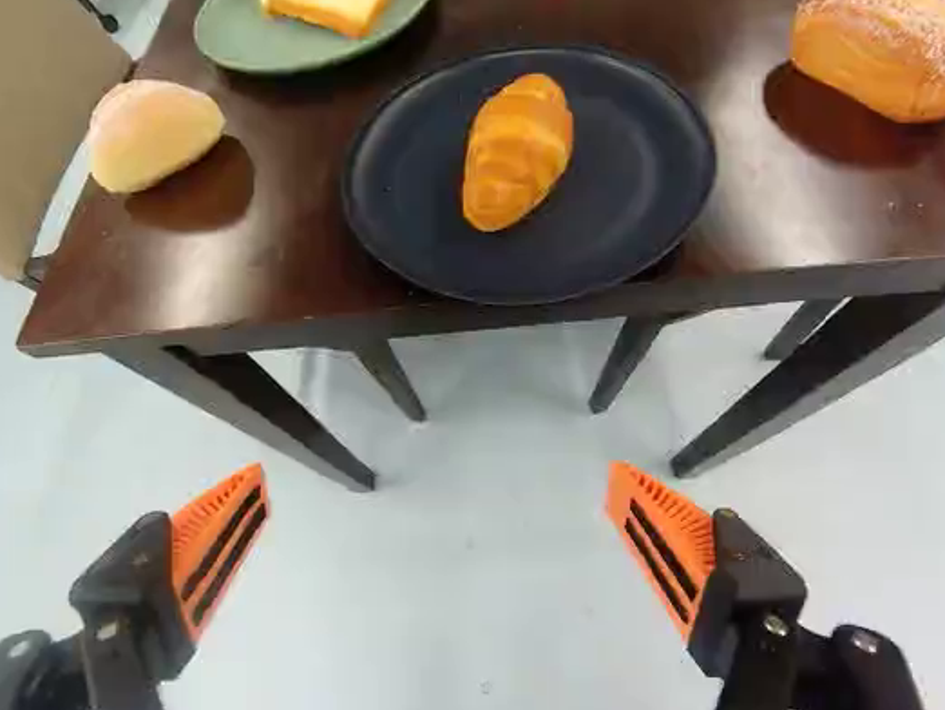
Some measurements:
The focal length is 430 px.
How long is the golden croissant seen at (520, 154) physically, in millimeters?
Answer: 94
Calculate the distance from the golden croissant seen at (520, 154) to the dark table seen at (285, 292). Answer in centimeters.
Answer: 16.9
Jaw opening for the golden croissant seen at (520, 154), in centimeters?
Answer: 6.6
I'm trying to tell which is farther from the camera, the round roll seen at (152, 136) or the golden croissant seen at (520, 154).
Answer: round roll
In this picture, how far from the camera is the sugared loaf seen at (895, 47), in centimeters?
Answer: 24.6
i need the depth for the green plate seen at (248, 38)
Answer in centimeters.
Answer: 38.9
